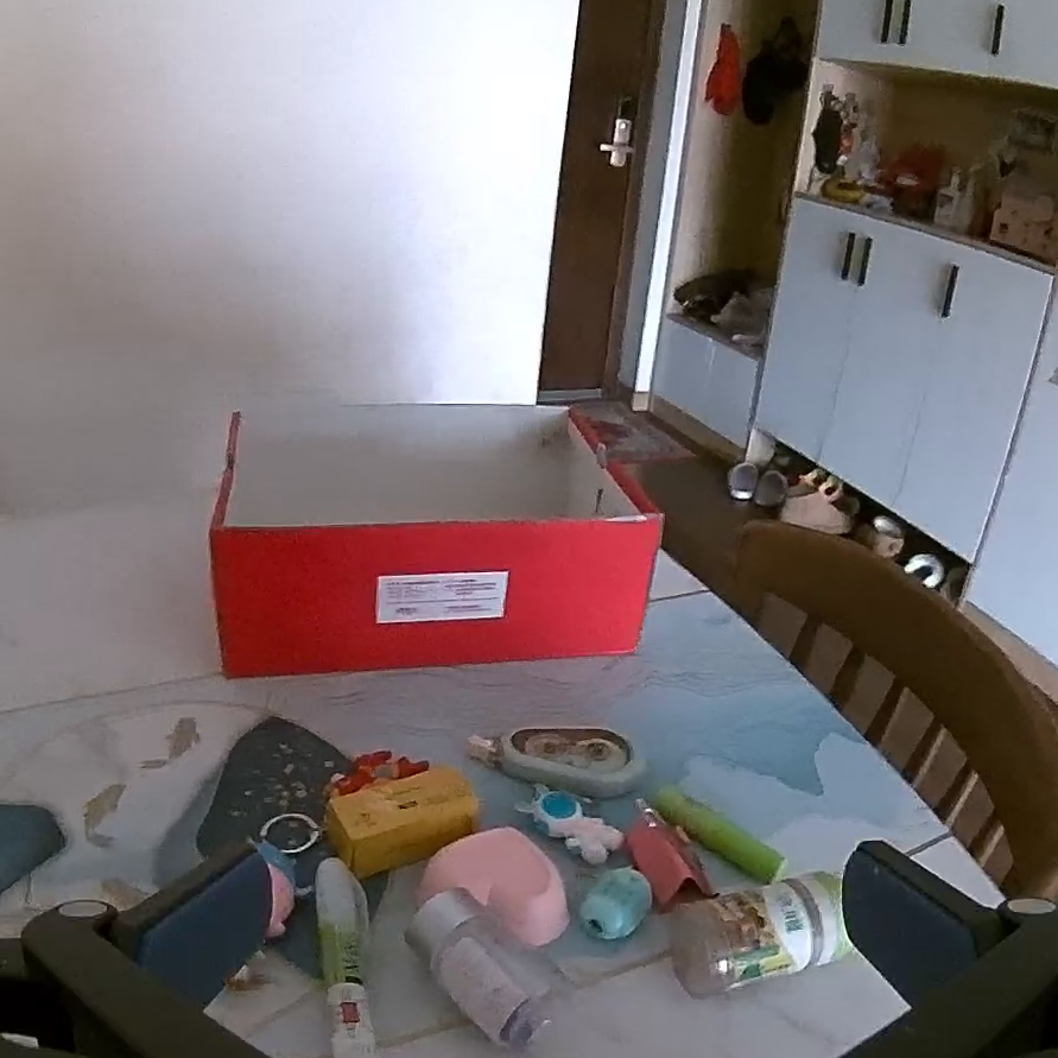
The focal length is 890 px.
Given the yellow block at (386, 825) and the red box at (373, 537), the object that is smaller in reality is the yellow block.
Vertical direction in the photo, the red box at (373, 537) to the pink case at (498, 868): down.
the on-screen vertical direction for getting the red box at (373, 537) to the yellow block at (386, 825) is down
